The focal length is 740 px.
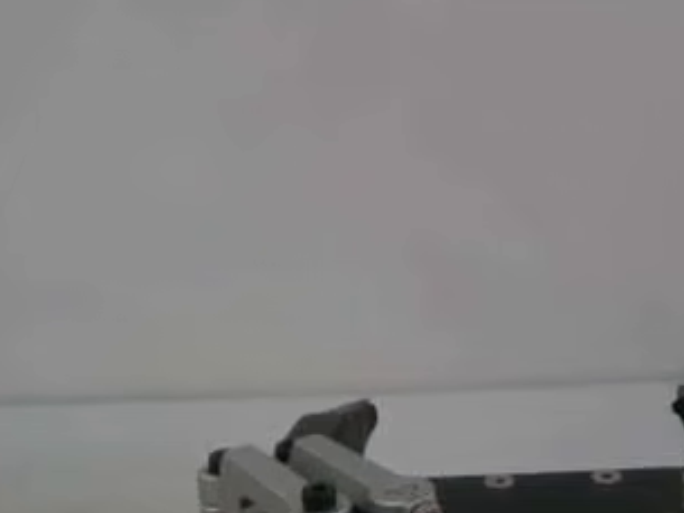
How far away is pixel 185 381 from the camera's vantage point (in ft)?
2.148

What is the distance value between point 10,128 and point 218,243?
0.175 metres

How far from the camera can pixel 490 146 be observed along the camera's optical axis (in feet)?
1.781

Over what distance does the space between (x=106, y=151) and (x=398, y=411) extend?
0.299m

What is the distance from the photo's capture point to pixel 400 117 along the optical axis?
1.806 ft

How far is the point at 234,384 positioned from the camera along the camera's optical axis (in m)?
0.649

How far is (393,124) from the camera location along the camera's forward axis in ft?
1.815

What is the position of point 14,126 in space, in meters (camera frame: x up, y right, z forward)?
(0.099, -0.241, 0.610)

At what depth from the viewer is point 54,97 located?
1.961 ft

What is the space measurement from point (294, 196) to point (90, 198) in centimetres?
15.9

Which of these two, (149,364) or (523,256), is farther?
(149,364)

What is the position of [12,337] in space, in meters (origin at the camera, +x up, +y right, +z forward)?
(-0.065, -0.261, 0.661)

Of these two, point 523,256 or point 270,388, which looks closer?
point 523,256

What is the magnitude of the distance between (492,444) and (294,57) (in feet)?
1.033

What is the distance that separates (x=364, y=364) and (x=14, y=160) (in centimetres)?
31.1

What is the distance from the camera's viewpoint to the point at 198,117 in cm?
58.1

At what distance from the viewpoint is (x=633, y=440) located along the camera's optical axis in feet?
1.641

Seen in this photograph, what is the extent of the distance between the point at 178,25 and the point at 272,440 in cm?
31.0

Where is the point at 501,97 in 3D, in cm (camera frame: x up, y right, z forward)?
(11.7, 11.7, 53.1)

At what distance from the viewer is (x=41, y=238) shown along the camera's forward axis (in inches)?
24.95

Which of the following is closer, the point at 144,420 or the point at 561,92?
the point at 561,92
